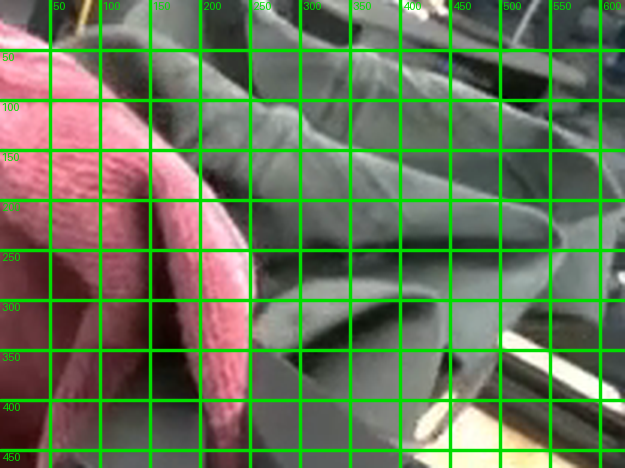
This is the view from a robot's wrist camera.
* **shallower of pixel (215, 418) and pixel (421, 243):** Pixel (215, 418)
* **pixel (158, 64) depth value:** 340 mm
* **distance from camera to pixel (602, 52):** 3236 mm
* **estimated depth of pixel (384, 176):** 331 mm
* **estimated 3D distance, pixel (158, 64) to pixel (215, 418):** 269 mm
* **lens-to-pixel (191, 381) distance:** 92 mm
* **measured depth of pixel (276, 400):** 89 mm
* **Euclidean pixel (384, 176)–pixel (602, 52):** 3068 mm
